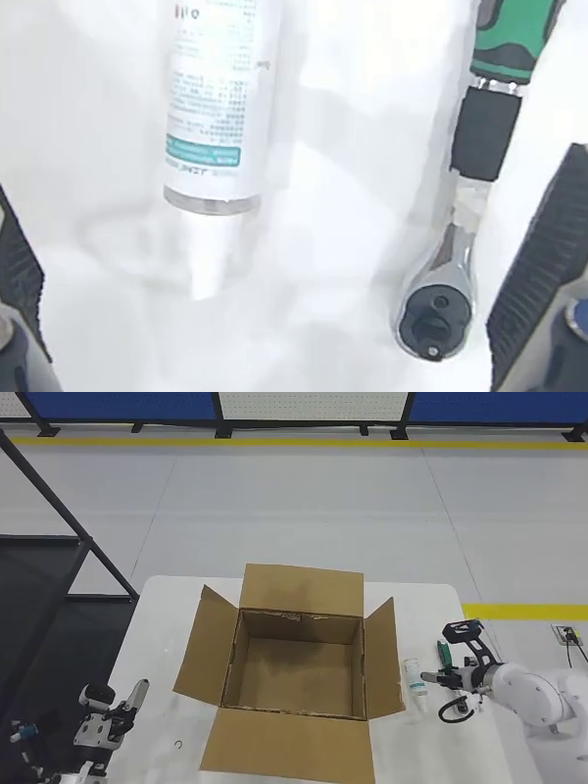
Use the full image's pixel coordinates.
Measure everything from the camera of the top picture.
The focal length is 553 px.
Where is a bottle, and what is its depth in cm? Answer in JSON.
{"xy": [219, 78], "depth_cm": 19.4}
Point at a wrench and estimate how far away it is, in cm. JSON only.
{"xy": [525, 29], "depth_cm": 18.8}
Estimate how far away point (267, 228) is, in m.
0.243
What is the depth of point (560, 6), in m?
0.190
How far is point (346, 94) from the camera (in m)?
0.225
